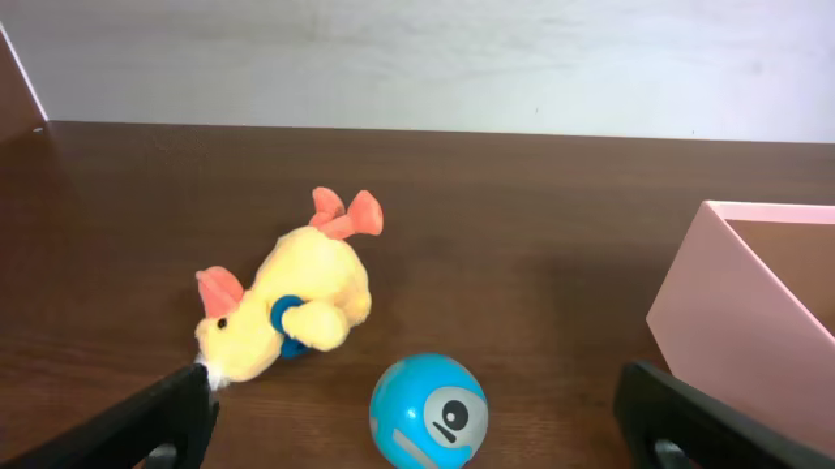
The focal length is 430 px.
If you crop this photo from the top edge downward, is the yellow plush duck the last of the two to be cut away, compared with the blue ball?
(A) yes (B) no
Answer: B
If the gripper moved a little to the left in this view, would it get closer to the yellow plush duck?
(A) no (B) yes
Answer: B
